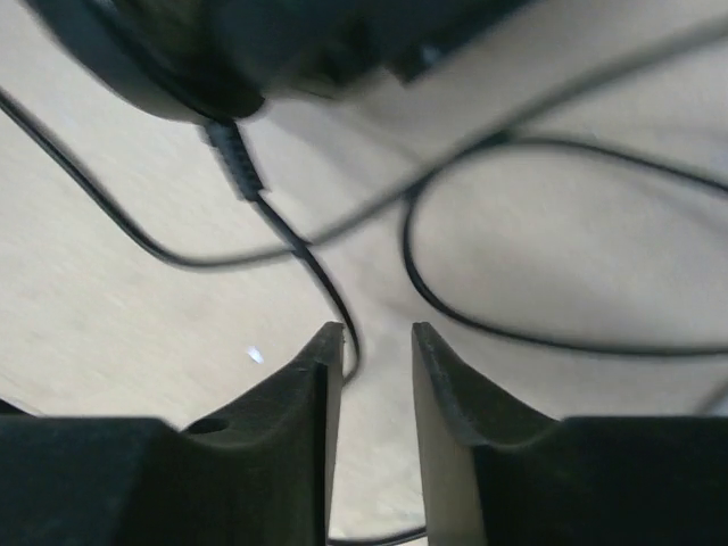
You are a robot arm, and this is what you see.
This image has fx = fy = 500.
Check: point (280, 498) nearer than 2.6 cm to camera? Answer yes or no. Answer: no
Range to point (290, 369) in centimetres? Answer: 10.5
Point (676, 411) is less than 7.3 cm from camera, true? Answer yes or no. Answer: no
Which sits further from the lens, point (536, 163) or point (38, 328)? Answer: point (38, 328)
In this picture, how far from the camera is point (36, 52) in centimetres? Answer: 16.4
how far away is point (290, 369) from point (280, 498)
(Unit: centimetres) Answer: 4.6
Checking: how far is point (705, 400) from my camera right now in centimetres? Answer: 16.2
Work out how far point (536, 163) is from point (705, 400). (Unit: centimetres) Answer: 10.2
